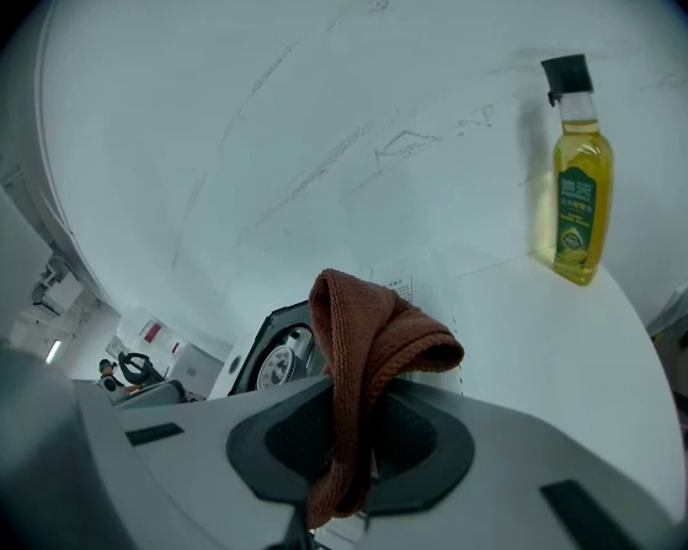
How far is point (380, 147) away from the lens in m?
0.153

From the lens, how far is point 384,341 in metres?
0.089

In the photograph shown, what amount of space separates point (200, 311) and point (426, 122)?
783 millimetres

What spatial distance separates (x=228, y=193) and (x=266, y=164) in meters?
0.080

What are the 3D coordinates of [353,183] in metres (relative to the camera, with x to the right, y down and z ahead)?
(0.009, -0.095, 0.184)

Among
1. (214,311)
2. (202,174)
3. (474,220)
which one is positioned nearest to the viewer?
(474,220)

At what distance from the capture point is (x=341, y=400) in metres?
0.074

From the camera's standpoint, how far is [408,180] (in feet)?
0.548

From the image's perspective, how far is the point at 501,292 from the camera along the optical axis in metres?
0.174

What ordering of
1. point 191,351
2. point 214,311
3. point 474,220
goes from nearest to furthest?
point 474,220 → point 214,311 → point 191,351

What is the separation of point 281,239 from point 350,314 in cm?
20.4

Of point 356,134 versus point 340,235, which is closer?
point 356,134

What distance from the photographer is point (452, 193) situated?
0.162 meters

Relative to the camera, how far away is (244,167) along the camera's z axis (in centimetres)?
19.4

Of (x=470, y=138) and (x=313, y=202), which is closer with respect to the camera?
(x=470, y=138)

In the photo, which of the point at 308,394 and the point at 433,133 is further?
the point at 433,133

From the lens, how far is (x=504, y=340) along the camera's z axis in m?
0.141

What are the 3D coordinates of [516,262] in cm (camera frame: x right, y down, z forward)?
(21.6, -1.9, 18.0)

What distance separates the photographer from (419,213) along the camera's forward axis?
0.186 metres

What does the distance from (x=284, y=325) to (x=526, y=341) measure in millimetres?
301

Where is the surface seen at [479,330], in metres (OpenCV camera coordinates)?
(0.145, 0.059, 0.165)

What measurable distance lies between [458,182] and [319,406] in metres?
0.211

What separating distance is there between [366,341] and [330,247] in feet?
0.587
